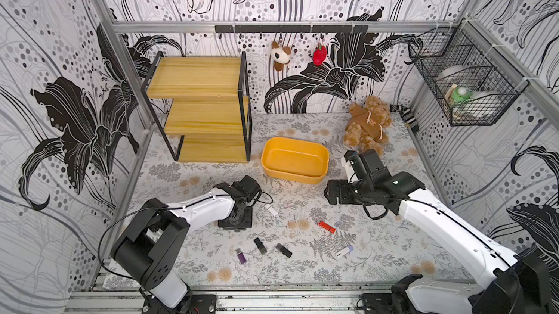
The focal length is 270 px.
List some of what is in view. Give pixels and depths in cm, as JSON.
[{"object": "dark brown usb flash drive", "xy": [288, 253], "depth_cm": 85.0}, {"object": "purple usb flash drive", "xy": [241, 257], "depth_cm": 84.5}, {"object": "red usb flash drive", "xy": [324, 224], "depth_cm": 91.2}, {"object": "black usb flash drive", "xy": [262, 248], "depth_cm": 85.9}, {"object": "white lilac usb flash drive", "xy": [349, 249], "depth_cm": 85.0}, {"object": "striped black white object", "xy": [405, 113], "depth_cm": 123.3}]
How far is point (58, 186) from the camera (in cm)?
73.3
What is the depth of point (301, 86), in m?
1.181
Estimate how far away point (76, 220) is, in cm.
81.0
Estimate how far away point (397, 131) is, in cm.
118.0
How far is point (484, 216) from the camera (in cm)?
85.5
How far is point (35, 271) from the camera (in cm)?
67.3
